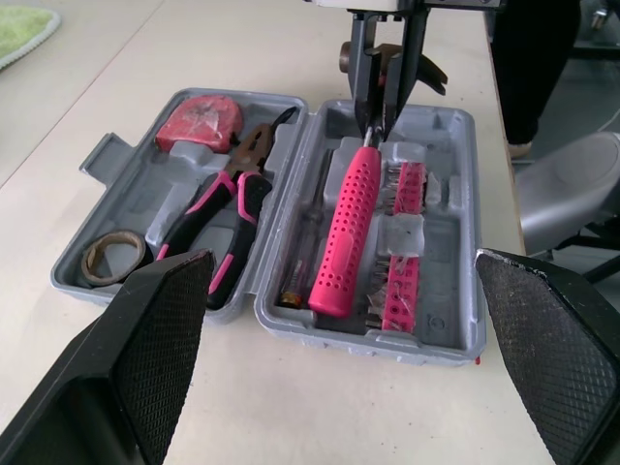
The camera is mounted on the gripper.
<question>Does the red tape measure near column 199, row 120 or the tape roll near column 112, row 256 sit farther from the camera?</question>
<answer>the red tape measure</answer>
